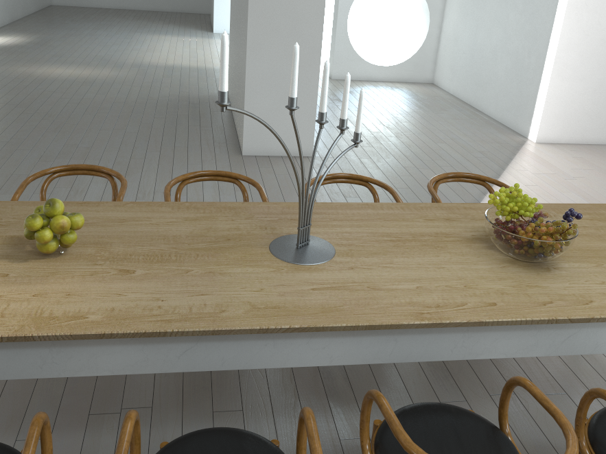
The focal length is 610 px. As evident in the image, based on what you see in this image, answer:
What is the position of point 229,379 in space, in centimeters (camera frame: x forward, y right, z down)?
(291, -35, 72)

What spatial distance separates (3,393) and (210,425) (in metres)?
0.93

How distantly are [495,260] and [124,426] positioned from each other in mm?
1547

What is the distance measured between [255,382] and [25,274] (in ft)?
4.04

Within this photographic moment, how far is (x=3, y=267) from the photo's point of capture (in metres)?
2.13

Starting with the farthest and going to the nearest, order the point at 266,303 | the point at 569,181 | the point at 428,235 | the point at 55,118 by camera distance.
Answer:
1. the point at 55,118
2. the point at 569,181
3. the point at 428,235
4. the point at 266,303

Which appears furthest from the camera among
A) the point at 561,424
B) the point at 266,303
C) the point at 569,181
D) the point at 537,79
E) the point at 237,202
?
the point at 537,79

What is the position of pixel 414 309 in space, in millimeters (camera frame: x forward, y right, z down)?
(2086, 380, 280)

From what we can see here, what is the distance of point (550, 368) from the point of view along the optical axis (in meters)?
3.18

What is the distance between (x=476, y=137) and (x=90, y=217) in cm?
560

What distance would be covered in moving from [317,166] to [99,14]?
12.2 m

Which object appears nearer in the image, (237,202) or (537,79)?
(237,202)

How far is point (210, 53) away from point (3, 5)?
16.2ft

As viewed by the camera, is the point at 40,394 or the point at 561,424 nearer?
the point at 561,424

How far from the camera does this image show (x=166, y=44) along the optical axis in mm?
11877

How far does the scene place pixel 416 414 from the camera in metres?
2.07

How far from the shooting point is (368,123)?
740 centimetres

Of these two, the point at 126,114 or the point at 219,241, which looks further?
the point at 126,114

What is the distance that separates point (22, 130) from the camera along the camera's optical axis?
242 inches

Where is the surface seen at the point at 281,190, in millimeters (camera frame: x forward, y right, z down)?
(5156, -181, -307)

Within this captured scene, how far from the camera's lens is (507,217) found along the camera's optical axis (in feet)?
8.20

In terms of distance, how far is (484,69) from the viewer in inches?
330

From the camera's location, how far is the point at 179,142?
615cm
